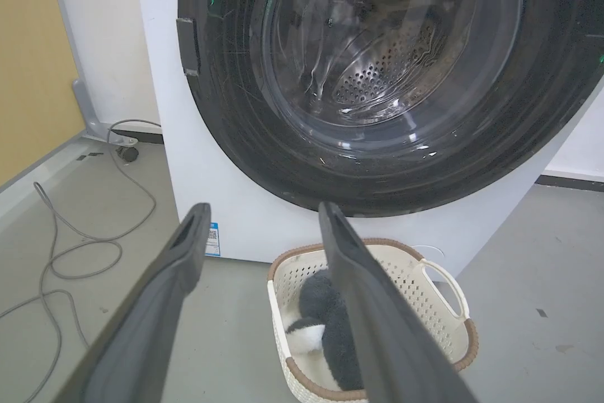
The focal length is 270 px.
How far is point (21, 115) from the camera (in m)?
0.744
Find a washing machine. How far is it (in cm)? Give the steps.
Location: (393, 108)
Edge pixels: (164, 137), (565, 137)
Size in the image = 565 - 164 = 401 px
Real size ≈ 61.7 cm
Depth = focal length × real size / size in the image = 270 × 61.7 / 401 = 41.5 cm
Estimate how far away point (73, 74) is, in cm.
88.8
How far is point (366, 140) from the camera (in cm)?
44.6
